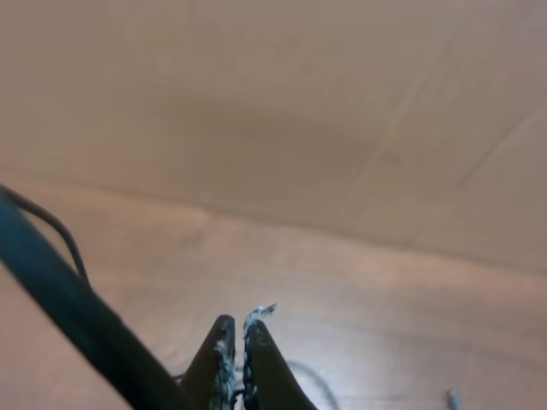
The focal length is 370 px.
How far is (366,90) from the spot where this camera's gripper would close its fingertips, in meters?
0.402

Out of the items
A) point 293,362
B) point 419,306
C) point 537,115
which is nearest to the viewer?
point 537,115

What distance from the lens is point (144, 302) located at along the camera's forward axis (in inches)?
22.12

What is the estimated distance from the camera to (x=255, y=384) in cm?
6.2

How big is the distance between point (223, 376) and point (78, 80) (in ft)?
1.718

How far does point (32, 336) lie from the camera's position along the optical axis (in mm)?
507

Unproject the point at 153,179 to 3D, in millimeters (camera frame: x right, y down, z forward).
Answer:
(-211, -45, 634)

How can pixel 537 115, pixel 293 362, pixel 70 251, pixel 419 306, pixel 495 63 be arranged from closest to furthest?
pixel 495 63
pixel 537 115
pixel 293 362
pixel 70 251
pixel 419 306

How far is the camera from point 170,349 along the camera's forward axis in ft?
1.737

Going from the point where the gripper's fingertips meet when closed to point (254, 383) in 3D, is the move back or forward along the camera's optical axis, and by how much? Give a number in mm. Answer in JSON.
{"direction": "back", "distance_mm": 32}

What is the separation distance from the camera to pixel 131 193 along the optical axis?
67.2 centimetres

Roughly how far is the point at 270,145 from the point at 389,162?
0.550 ft

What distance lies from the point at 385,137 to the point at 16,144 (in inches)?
23.71

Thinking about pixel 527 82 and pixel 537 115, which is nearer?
pixel 527 82

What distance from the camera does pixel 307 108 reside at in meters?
0.473

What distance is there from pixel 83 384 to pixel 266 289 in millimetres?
295

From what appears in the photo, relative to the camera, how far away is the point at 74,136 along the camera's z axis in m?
0.570

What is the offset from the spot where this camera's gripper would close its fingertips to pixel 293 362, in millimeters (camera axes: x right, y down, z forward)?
(37, 199, 453)

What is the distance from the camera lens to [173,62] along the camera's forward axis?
17.24 inches

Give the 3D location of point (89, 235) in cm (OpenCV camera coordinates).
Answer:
(-31.6, 5.2, 61.1)

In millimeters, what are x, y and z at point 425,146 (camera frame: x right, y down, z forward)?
(198, -77, 500)

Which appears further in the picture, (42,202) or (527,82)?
(42,202)

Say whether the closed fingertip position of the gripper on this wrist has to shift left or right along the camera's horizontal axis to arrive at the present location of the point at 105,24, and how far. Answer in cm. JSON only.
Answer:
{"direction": "left", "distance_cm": 18.3}

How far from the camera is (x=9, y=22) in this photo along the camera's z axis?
0.416 m

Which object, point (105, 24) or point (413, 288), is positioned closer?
point (105, 24)

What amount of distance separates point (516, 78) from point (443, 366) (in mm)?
417

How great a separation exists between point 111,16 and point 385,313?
572 millimetres
